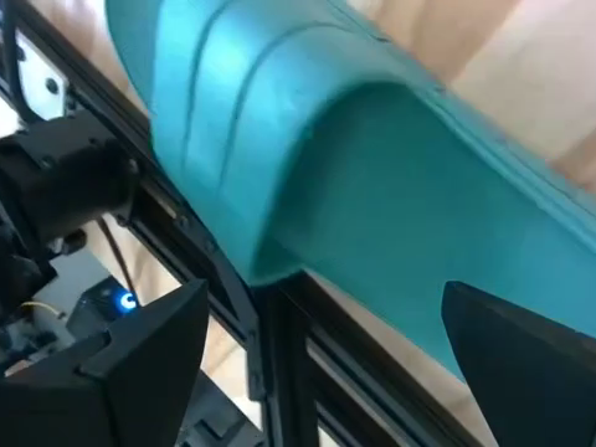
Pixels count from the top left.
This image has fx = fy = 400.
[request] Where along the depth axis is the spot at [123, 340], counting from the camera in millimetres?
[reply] The depth at the spot at [123, 340] is 70 mm.
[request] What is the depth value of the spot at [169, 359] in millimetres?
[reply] From where the picture was taken, the spot at [169, 359] is about 79 mm away.
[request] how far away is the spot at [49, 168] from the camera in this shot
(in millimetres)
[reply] The range from the camera to the spot at [49, 168] is 197 mm.
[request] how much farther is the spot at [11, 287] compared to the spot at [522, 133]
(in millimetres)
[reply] The depth gap between the spot at [522, 133] and the farther spot at [11, 287] is 28 mm.
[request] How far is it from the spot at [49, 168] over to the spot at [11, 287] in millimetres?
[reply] Going straight from the spot at [49, 168] to the spot at [11, 287] covers 61 mm.
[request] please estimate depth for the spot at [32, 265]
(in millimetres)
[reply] The camera is separated from the spot at [32, 265] by 197 mm.
